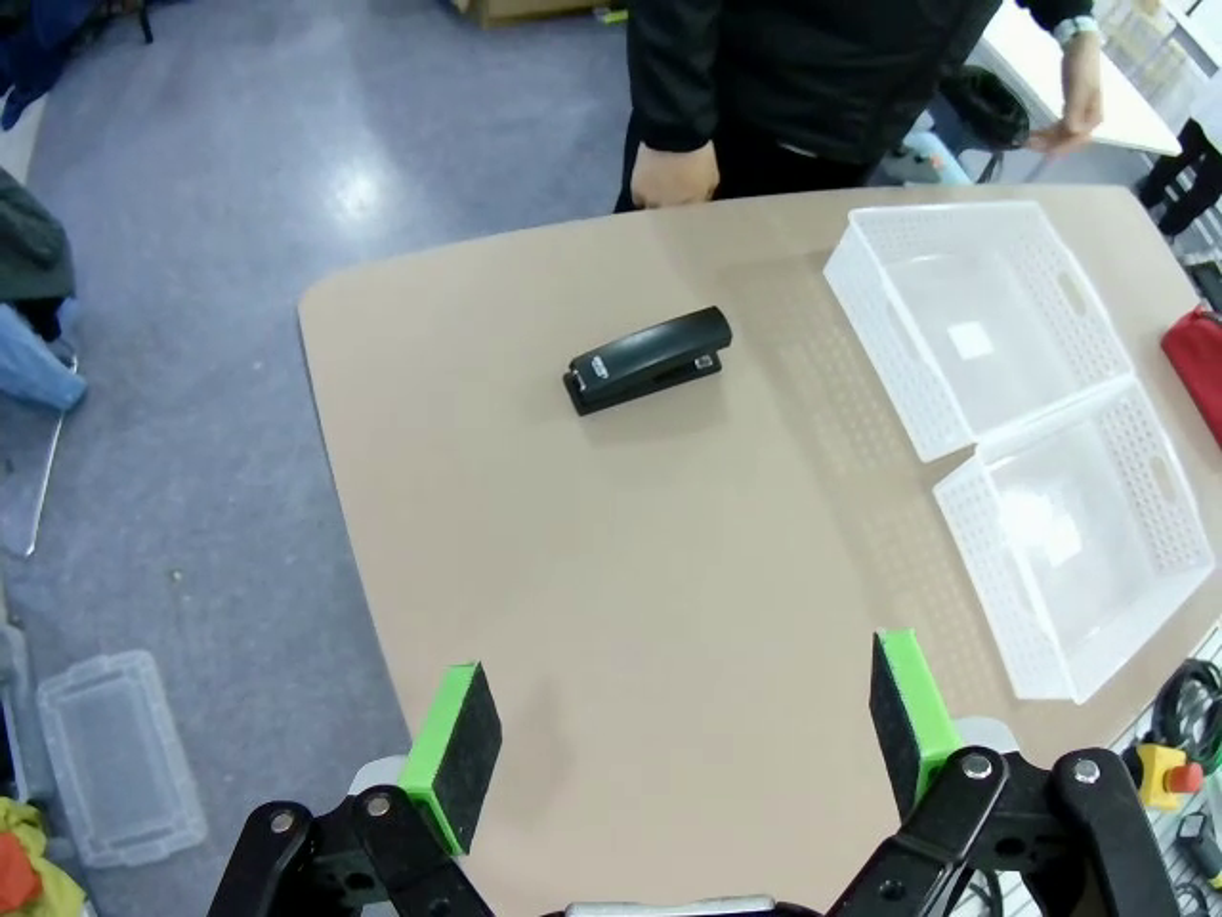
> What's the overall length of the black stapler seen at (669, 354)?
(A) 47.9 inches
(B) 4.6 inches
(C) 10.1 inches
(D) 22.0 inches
B
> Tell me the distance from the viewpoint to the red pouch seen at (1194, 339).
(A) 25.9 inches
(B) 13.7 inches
A
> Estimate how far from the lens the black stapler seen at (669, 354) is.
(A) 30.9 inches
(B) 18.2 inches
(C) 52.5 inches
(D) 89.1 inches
B
